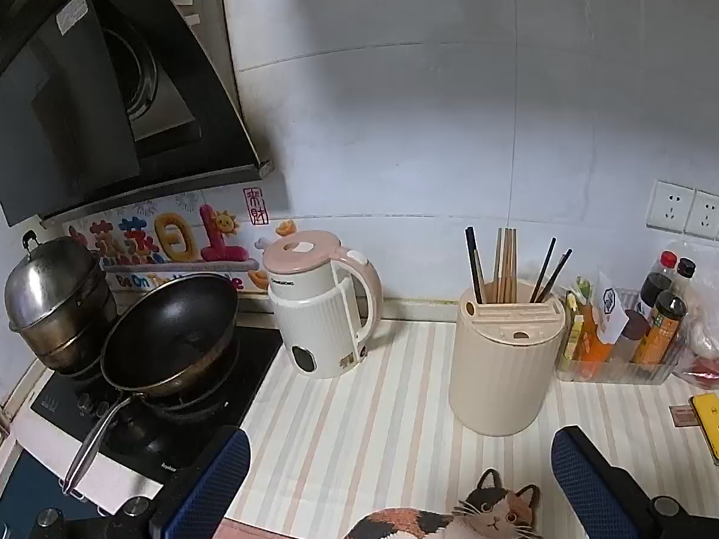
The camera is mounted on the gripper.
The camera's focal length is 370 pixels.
Input: Let me know the length of the kettle.
A. 5.9 cm
B. 25.5 cm
C. 2.8 cm
D. 12.2 cm
Output: B
Input: Quick check: width of the beige cylindrical utensil holder?
A. 25.4 cm
B. 14.0 cm
C. 46.2 cm
Output: B
Input: Let me check the distance from the beige cylindrical utensil holder seen at 507,345 to the kettle seen at 311,269.
A. 29.5 cm
B. 18.5 cm
C. 46.8 cm
Output: A
Input: Report the depth value at the dark chopstick seen at 553,237.
A. 27.2 cm
B. 59.2 cm
Output: B
